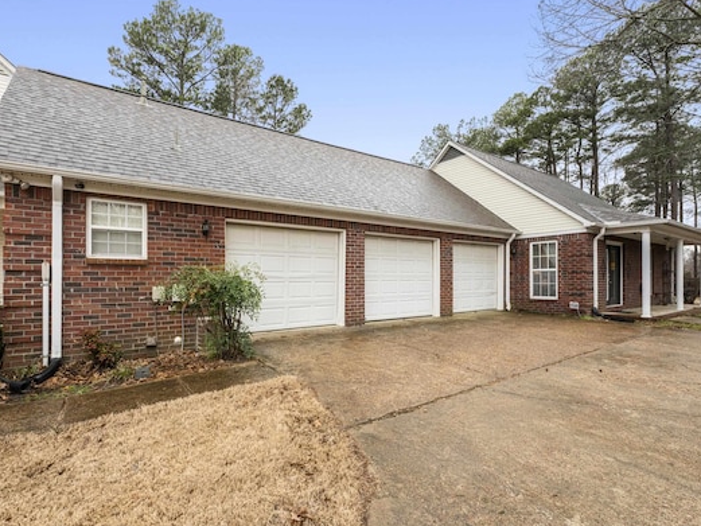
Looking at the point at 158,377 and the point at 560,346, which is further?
the point at 560,346

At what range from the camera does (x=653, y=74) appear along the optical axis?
9.89 m

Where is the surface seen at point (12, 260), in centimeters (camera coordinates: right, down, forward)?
(-439, -4, 433)

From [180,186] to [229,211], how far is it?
98cm

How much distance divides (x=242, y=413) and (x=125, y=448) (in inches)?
38.2

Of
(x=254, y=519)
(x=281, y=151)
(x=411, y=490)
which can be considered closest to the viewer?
(x=254, y=519)

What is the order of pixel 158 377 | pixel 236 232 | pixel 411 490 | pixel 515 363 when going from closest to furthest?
pixel 411 490 < pixel 158 377 < pixel 515 363 < pixel 236 232

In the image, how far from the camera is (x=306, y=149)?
10.3 metres

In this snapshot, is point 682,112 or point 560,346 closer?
point 560,346

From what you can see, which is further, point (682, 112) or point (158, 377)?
point (682, 112)

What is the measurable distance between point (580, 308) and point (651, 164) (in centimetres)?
1006

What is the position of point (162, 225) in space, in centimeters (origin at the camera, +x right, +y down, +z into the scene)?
(-301, -61, 548)

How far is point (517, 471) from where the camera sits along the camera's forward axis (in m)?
2.62

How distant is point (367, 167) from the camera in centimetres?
1129

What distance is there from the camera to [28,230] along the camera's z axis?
444 centimetres

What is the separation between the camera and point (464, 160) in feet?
44.2

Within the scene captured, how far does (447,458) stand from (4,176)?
5.99 meters

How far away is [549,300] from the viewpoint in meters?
11.1

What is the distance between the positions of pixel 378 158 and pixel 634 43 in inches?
282

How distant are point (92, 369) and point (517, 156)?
26861 mm

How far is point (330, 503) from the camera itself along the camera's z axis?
211 cm

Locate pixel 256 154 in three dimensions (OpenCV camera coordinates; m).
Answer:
(-2.27, -2.60, 8.34)

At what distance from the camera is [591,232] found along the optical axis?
10459 mm
